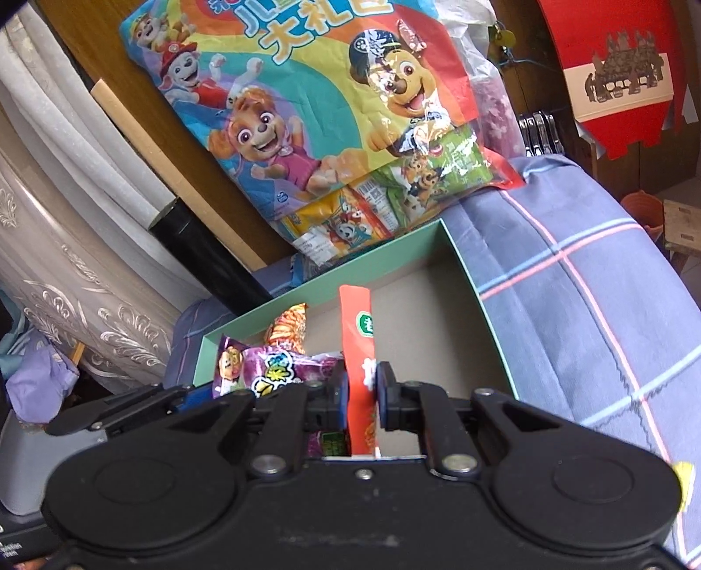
Query: How far is the point at (451,348) from where the picture was taken (centimetres)? Reply in plain English.
Result: The distance from the camera to the point at (451,348) is 30.9 centimetres.
Query: What's the z-distance of the point at (256,305) from the camera (centimetres)? Reply in plain English.
Result: The point at (256,305) is at a depth of 48.8 centimetres.
Query: depth from camera for the point at (554,227)
In centimetres, please. Reply in plain English.
Result: The range from the camera to the point at (554,227) is 32.1 centimetres.
Query: What is the depth value of the point at (551,213) (centimetres)? Reply in plain English.
Result: In this image, the depth of the point at (551,213) is roughly 34.4 centimetres.
Query: The point at (149,70) is how far from the point at (256,305) (centimetres)? Reply in plain English.
Result: The point at (256,305) and the point at (149,70) are 39.4 centimetres apart.
Query: From the camera, how far is the point at (444,122) (centimetres)? Reply in plain English.
Result: The estimated depth of the point at (444,122) from the camera is 35.8 centimetres.
Query: What's the z-distance of the point at (149,70) from the camera (centimetres)? Reply in plain English.
Result: The photo places the point at (149,70) at a depth of 29.2 centimetres.
Query: Is the point at (435,55) out past 23 centimetres from the camera?
Result: yep
